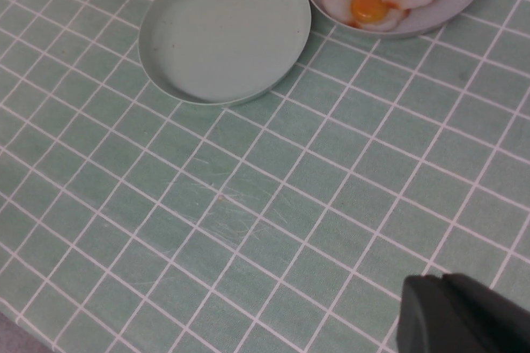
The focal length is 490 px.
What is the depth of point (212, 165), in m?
0.481
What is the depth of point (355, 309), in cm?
40.4
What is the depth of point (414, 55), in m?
0.479
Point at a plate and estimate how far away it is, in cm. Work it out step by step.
Pixel: (221, 42)
Endpoints: (138, 49), (302, 49)
Apparent size = 302 - 138 = 164 px
Physical size ≈ 17.9 cm
Distance from the camera = focal length × physical size / apparent size = 490 × 17.9 / 164 = 53.5 cm
